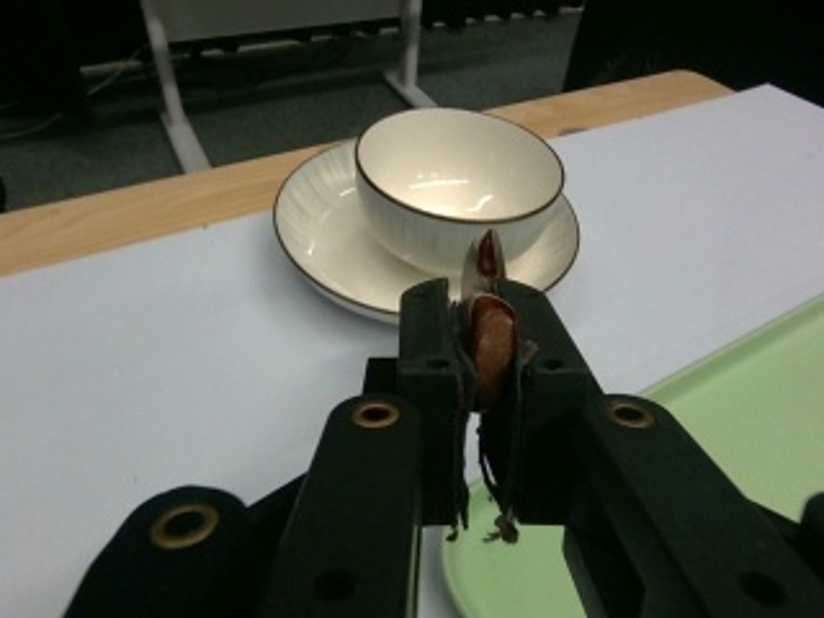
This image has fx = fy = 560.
Question: Is a gripper opening of 6 inches wide enough to fit around the bowl @ [459, 173]? Answer yes or no.
Answer: Yes

Question: When the bowl @ [459, 173] is moved to the saucer @ [354, 271], is the motion up or down in the image?
Answer: Down

